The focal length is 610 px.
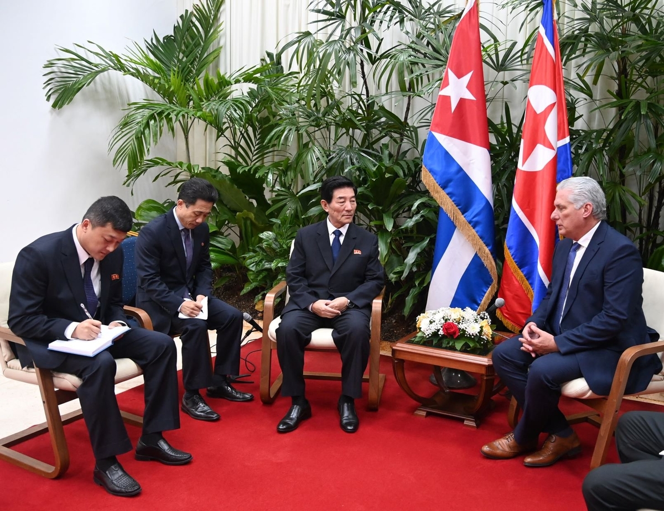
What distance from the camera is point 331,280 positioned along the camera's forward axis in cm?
349

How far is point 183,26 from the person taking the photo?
5551 millimetres

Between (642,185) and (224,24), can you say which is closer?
(642,185)

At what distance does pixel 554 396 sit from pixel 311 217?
8.03ft

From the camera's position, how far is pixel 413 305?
4250 mm

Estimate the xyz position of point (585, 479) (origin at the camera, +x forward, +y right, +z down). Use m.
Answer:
(1.96, 0.81, 0.72)

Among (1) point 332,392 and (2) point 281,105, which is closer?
(1) point 332,392

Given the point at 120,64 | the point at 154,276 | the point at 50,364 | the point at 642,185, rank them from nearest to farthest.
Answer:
1. the point at 50,364
2. the point at 154,276
3. the point at 642,185
4. the point at 120,64

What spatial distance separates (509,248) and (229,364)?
5.80 ft

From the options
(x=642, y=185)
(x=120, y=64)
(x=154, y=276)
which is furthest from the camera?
(x=120, y=64)

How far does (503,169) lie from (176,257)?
2230 millimetres

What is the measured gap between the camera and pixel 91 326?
2.57m

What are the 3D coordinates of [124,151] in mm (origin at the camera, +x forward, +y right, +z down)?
(5020, -1699, -855)

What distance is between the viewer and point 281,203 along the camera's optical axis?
4.69 metres

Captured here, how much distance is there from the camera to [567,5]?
425cm

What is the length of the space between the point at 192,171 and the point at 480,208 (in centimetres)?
254

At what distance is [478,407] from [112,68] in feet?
12.9

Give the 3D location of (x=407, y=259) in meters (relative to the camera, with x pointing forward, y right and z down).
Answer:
(4.03, 0.50, 0.03)

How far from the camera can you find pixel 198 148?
5.98m

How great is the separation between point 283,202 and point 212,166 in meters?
1.57

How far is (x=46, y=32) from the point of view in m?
4.75

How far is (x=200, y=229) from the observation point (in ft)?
11.6

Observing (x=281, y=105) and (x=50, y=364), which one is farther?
(x=281, y=105)
